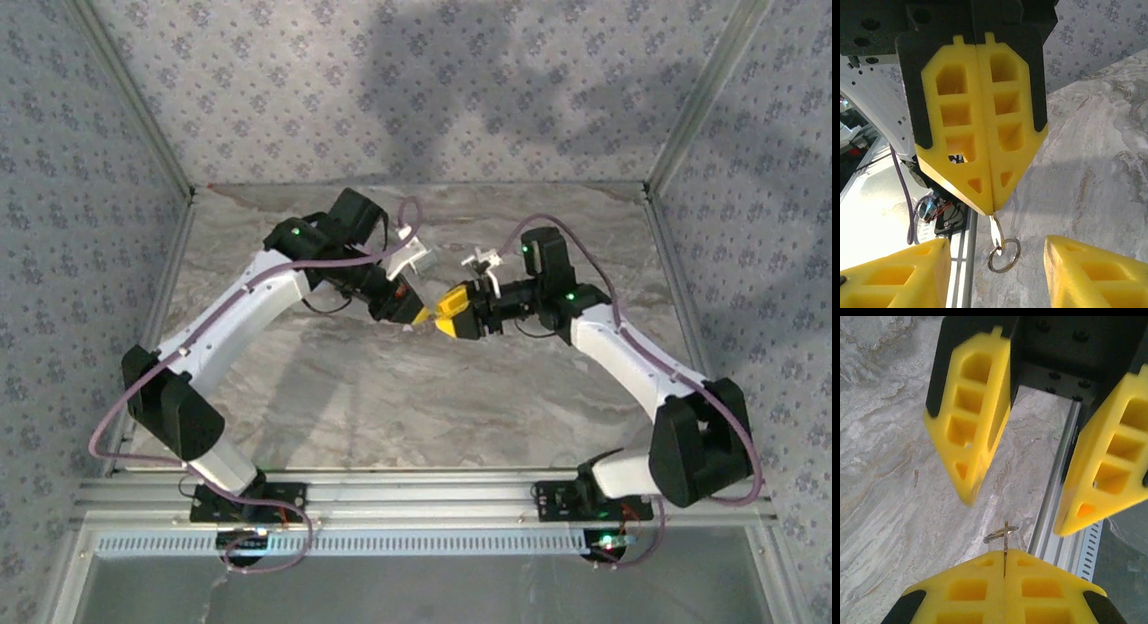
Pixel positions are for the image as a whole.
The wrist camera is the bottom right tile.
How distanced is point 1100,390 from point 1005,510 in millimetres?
286

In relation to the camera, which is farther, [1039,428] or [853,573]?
[1039,428]

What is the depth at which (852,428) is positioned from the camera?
1.016 feet

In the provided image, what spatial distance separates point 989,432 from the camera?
0.306ft

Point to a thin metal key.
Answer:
(1004, 542)

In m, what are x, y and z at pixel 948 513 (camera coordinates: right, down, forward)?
(-0.062, 0.058, 0.342)

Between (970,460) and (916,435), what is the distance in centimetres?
27.1

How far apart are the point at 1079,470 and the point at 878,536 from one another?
0.899 ft

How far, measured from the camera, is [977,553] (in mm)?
348

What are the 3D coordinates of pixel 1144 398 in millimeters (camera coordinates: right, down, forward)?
(50, -23, 81)

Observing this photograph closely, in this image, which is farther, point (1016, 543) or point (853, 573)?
point (1016, 543)

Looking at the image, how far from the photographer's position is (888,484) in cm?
31.5

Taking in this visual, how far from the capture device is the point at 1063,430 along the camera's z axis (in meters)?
0.478

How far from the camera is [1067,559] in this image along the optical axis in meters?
0.416

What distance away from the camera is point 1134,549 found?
19.57 inches

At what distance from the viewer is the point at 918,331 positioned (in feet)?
1.247

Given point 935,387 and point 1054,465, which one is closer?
point 935,387

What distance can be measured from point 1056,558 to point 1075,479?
1.132 ft
